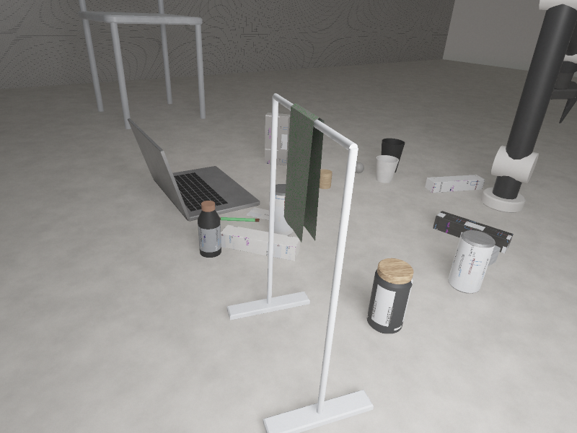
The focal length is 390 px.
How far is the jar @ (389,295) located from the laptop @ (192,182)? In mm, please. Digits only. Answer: 789
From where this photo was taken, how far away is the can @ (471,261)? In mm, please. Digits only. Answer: 802
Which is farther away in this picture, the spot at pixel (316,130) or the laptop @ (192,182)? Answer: laptop @ (192,182)
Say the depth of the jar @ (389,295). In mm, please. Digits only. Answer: 677
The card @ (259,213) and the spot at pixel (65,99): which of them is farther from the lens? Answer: spot at pixel (65,99)
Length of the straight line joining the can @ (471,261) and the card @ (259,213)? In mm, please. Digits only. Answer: 563
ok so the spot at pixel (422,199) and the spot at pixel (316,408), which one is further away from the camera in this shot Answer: spot at pixel (422,199)
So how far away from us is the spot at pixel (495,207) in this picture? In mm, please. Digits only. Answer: 1207
